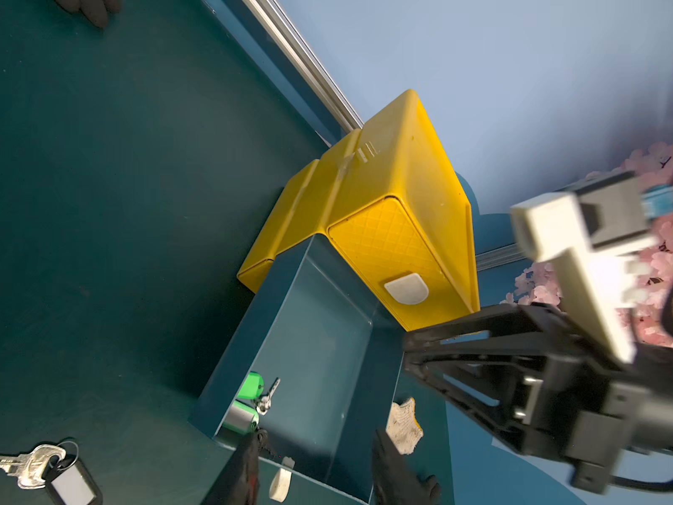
Seen from the wrist camera, the black-and-white tag near <73, 486> sits off the gripper axis vertically, at 13 centimetres down.
The forward distance from the fingertips along the gripper's pointing direction to the black-and-white tag near <73, 486> is 5 centimetres.
Taken left-right from the claw, the black-and-white tag near <73, 486> is located 18 centimetres to the left.
